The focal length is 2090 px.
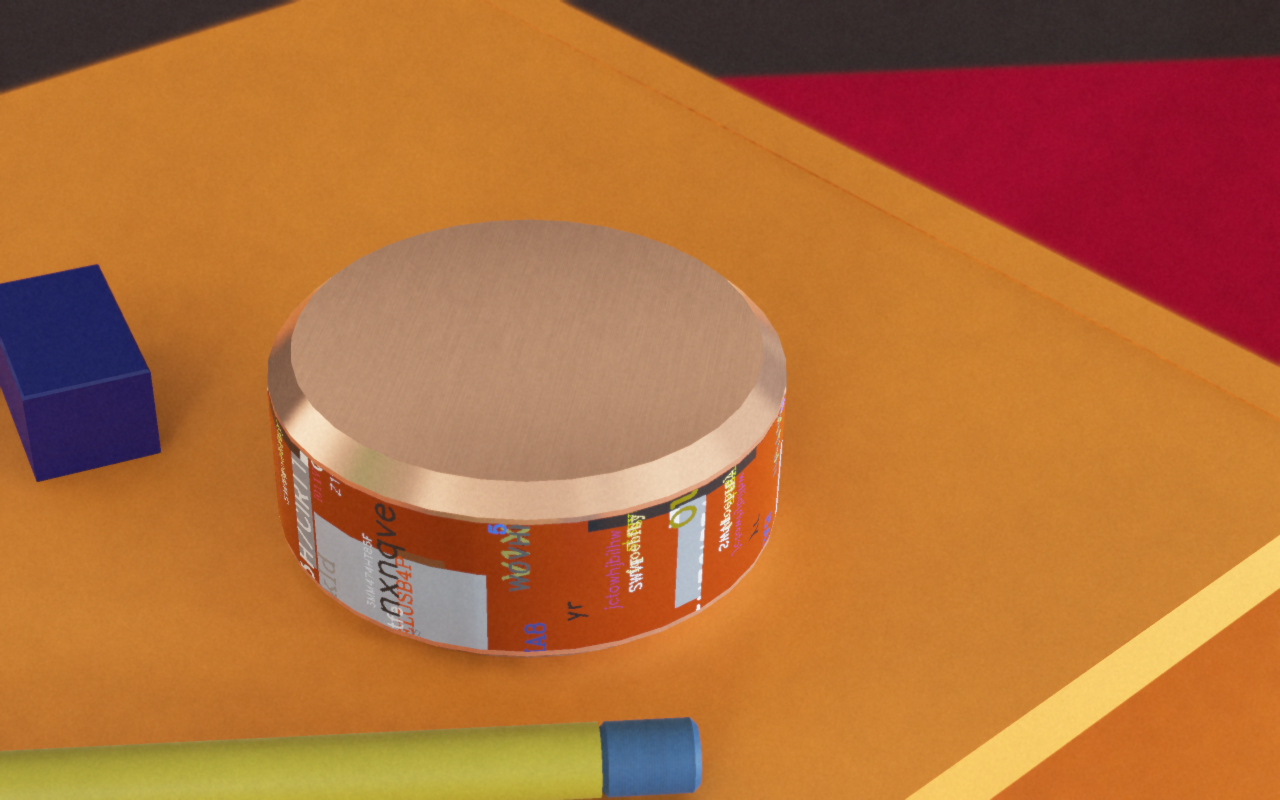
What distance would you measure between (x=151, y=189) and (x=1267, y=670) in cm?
25.2

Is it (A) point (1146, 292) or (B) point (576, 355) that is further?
(A) point (1146, 292)

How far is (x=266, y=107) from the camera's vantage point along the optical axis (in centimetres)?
48.1

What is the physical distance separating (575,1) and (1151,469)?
2.51 meters

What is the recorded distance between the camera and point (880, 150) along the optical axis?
2.75 metres

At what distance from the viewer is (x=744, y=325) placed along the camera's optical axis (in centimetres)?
34.6

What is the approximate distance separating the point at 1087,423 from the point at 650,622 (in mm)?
105

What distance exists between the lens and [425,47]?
1.668 ft

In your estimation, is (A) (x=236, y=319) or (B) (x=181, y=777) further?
(A) (x=236, y=319)

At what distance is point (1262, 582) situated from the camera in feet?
1.20

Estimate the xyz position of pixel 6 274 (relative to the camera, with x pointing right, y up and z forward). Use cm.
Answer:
(-12.7, 2.5, 41.9)

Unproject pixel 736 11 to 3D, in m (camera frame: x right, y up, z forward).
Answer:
(0.132, 0.531, 2.859)

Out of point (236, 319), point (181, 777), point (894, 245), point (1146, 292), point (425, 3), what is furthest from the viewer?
point (1146, 292)

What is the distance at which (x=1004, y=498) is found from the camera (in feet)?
1.21

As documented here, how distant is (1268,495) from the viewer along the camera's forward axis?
370 mm

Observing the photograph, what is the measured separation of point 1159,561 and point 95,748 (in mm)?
176

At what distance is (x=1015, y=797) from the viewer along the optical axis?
19.26 inches
